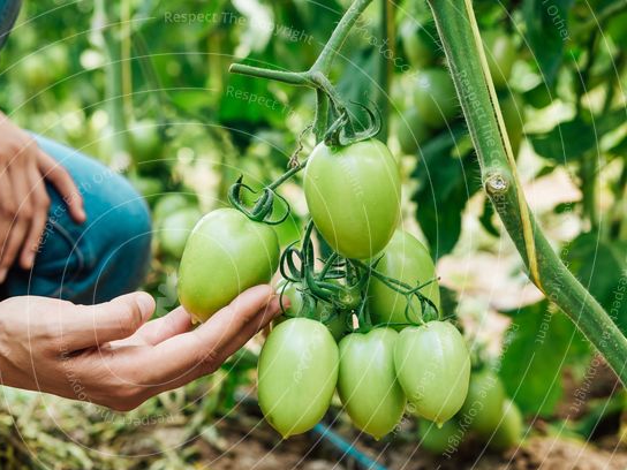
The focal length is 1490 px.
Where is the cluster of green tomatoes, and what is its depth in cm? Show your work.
Location: (338, 300)
Edge pixels: (236, 210), (435, 424)
Size in the image = √((435 − 236)² + (424 − 210)²) = 292 px
Real size ≈ 15.7 cm
Distance = focal length × real size / size in the image = 1490 × 15.7 / 292 = 80.1 cm
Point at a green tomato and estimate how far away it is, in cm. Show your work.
Location: (354, 196)
Edge pixels: (346, 146), (365, 259)
Size in the image = √((365 − 346)² + (259 − 146)²) = 115 px
Real size ≈ 5.9 cm
Distance = focal length × real size / size in the image = 1490 × 5.9 / 115 = 76.4 cm
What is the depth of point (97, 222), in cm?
117.2
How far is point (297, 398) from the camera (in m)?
0.799
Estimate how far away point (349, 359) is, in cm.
80.8
